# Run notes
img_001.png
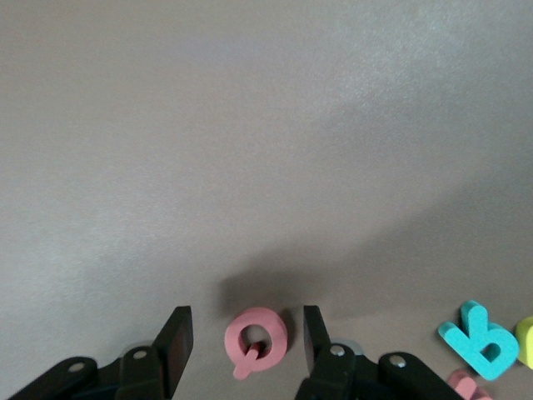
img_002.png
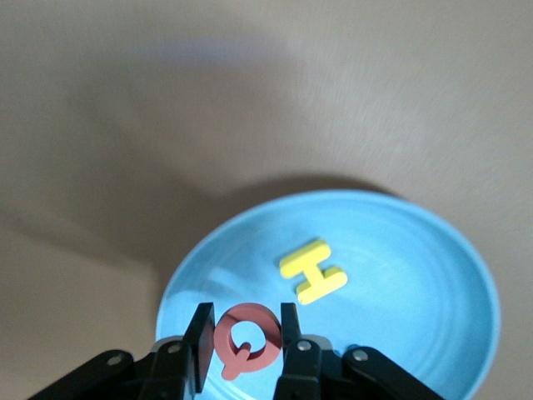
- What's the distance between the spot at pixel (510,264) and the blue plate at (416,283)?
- ~2.4 in
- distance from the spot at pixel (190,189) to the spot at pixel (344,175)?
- ~3.3 in
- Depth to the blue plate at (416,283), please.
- ~7.6 in
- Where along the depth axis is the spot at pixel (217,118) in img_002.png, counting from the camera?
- ~6.6 in
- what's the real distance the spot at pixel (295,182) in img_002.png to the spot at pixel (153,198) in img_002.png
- ~3.1 in
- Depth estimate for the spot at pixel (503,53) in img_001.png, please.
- ~6.3 in
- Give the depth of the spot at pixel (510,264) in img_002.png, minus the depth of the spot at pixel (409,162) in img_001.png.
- 1.2 in
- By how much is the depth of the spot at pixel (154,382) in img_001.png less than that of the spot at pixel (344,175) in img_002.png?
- 3.4 in
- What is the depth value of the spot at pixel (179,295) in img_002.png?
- ~7.0 in
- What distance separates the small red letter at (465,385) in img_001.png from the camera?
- ~6.4 in
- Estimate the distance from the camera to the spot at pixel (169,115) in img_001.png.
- ~6.8 in
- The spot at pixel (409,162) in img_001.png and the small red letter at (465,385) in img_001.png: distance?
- ~4.6 in
